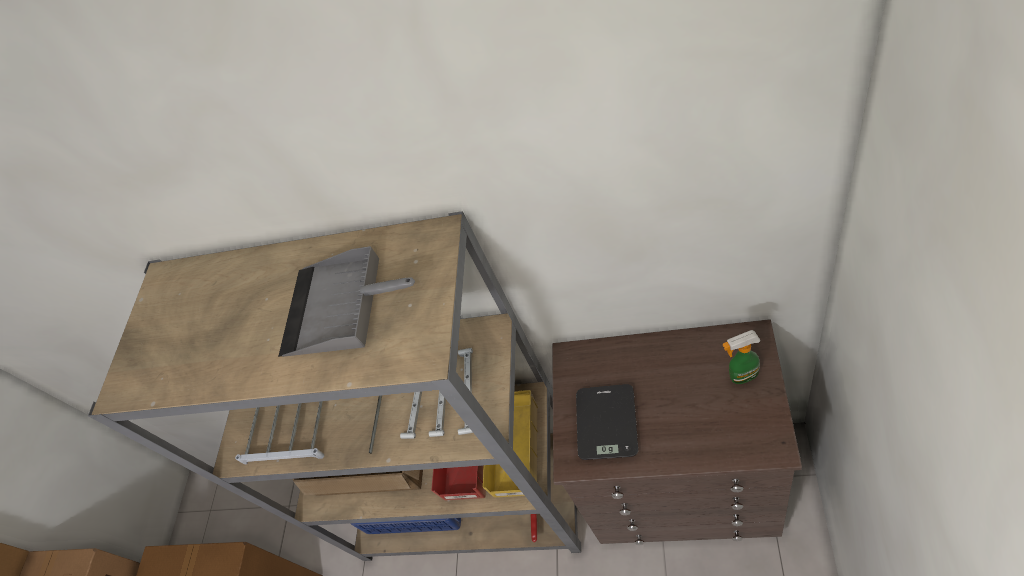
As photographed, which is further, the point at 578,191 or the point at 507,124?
the point at 578,191

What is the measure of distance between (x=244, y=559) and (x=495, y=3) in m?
2.043

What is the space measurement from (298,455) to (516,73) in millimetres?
1222

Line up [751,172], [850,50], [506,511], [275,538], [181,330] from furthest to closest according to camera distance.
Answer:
[275,538], [506,511], [181,330], [751,172], [850,50]

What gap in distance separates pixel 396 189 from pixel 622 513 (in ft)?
3.957

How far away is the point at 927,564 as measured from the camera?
4.452 feet

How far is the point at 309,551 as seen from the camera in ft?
9.571

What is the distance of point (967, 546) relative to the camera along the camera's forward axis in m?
1.132

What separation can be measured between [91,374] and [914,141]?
2599mm

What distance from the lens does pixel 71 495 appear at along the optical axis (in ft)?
8.754

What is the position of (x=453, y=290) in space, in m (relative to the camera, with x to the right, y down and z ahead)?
(-0.131, 0.006, 1.555)

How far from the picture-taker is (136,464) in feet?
9.824

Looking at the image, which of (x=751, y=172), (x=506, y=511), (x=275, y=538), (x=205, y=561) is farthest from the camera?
(x=275, y=538)

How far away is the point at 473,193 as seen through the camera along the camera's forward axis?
63.86 inches

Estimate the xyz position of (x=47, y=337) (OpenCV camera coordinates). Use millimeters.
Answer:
(-1509, 161, 2257)

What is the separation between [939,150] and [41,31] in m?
1.547

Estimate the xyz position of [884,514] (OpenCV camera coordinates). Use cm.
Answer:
(87.8, 53.4, 163.8)

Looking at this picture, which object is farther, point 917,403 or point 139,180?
point 139,180

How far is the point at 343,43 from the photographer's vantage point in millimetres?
1285

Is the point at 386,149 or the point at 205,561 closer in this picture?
the point at 386,149

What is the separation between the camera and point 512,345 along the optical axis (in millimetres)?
1997

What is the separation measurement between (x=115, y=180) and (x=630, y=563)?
2081 millimetres

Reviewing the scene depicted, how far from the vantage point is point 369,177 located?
1.586m
